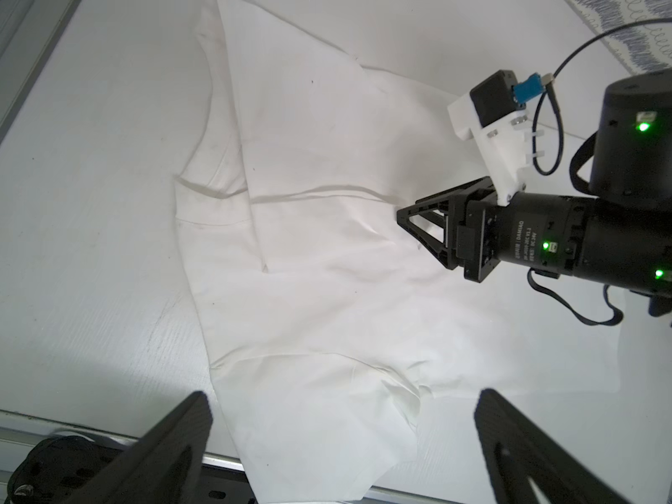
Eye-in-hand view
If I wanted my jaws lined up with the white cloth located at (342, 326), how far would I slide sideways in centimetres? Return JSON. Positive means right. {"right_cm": -0.2}
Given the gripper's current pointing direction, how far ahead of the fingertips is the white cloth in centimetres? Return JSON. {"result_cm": 18.6}
